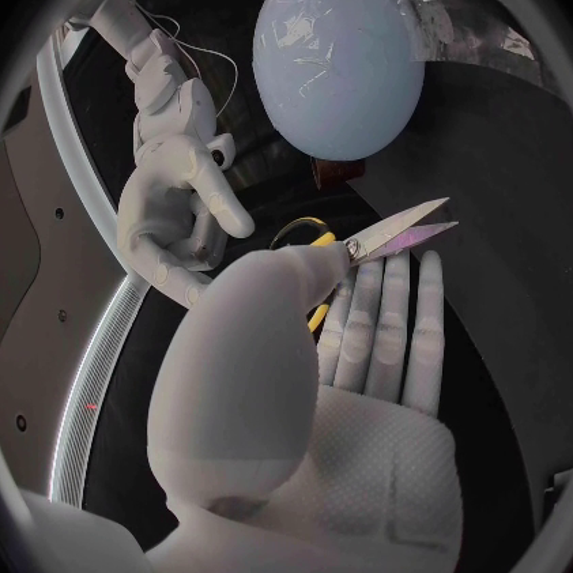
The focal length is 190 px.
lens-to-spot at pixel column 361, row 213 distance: 901 millimeters.
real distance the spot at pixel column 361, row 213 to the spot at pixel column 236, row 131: 896 millimeters.
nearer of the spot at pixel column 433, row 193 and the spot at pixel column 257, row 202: The spot at pixel column 433, row 193.
